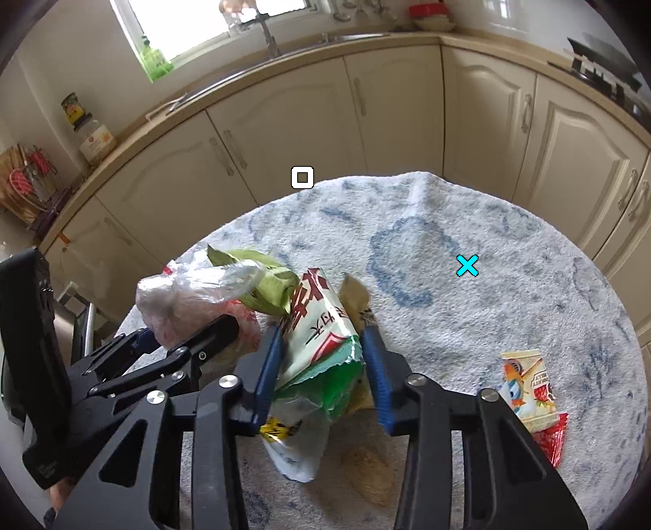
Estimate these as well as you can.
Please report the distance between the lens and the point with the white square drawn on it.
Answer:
Looking through the camera, the point with the white square drawn on it is about 79.5 cm away.
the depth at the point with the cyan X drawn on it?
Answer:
The point with the cyan X drawn on it lies at roughly 15.5 cm from the camera.
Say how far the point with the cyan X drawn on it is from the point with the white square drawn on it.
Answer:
Between the point with the cyan X drawn on it and the point with the white square drawn on it, the distance is 72.4 cm.
